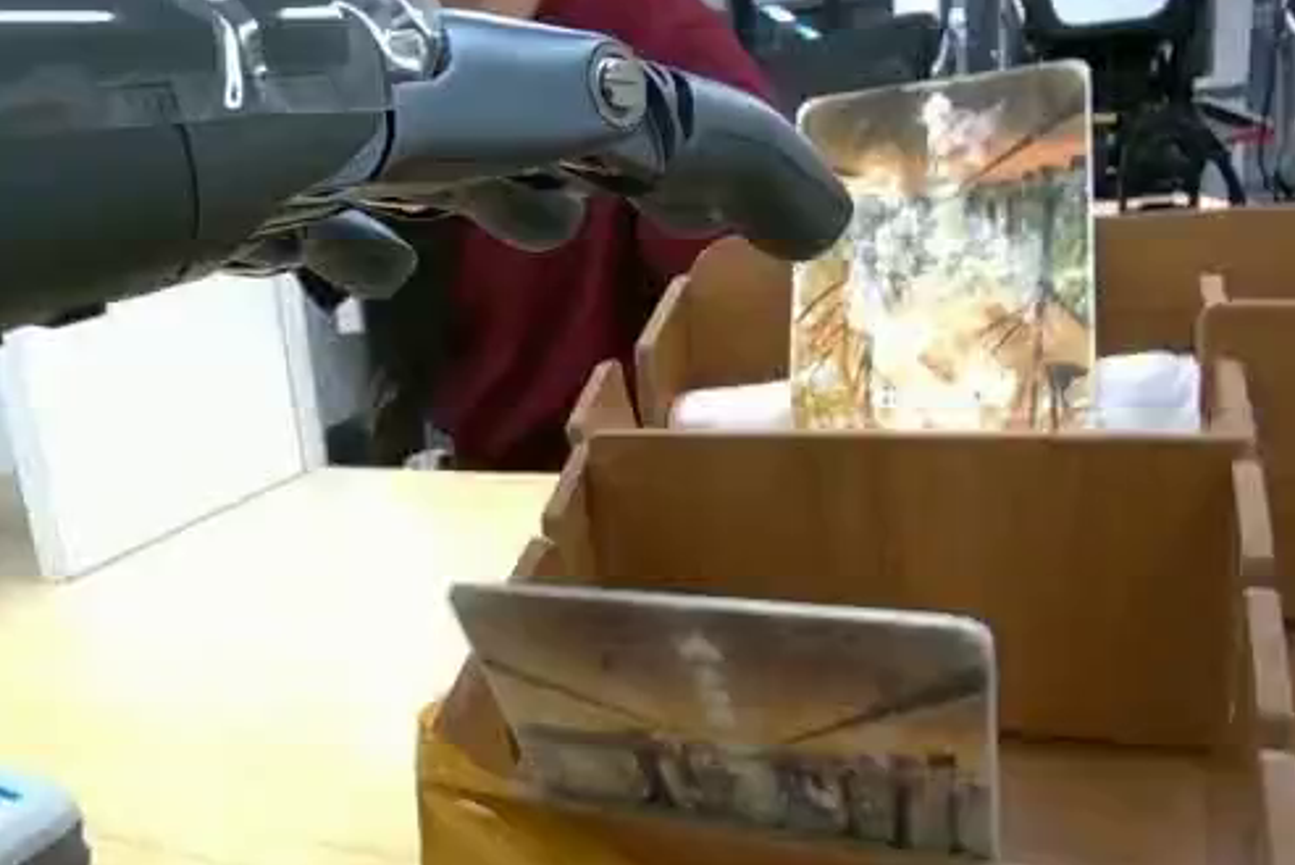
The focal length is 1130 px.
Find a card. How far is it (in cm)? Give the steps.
Pixel: (789, 716)
Edges: (497, 699), (995, 738)
Apparent size = √((995 − 497)² + (738 − 699)²) = 500 px
Real size ≈ 5.0 cm
Distance = focal length × real size ÷ apparent size = 1130 × 5.0 ÷ 500 = 11.3 cm
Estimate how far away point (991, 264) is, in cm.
19.5
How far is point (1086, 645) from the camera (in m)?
0.162
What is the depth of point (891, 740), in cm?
10.2
